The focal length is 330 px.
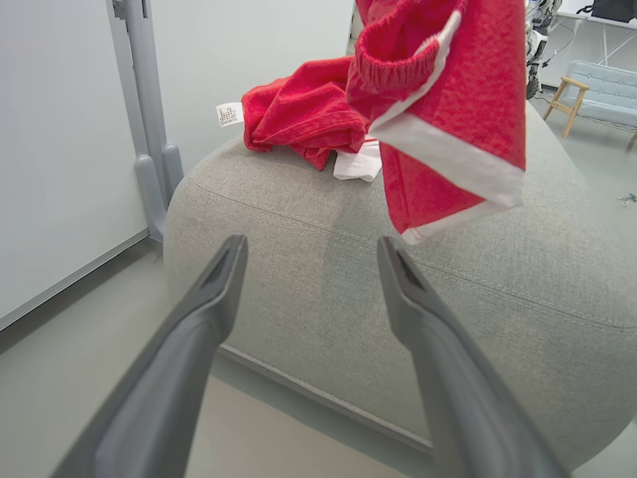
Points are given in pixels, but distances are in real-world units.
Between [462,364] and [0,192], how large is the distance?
578 mm

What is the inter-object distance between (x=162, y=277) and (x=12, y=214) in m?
0.29

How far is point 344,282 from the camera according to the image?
1.033ft

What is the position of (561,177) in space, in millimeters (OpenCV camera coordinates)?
(306, -78, 408)

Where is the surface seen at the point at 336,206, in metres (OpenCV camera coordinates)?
(0.020, -0.034, 0.334)

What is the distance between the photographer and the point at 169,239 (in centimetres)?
39.9

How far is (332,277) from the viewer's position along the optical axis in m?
0.32

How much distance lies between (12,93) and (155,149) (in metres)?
0.26

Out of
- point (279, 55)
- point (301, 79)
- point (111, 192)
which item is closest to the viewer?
point (301, 79)

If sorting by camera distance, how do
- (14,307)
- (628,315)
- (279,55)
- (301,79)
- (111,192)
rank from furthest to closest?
(279,55)
(111,192)
(14,307)
(301,79)
(628,315)

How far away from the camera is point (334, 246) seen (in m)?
0.32

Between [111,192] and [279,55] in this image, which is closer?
[111,192]

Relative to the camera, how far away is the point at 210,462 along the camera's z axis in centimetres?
42.8

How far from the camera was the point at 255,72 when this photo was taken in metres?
0.84

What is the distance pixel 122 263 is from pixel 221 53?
20.43 inches

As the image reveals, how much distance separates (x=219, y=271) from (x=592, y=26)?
3839 mm

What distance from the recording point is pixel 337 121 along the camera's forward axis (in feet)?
1.08

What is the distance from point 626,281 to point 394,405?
9.88 inches

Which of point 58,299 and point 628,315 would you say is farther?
point 58,299

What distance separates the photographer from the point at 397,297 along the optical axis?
0.09m

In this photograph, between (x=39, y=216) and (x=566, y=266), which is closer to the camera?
(x=566, y=266)

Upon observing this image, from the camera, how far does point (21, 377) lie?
0.47 meters

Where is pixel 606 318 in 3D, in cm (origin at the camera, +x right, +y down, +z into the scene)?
(24.5, 6.8, 27.6)
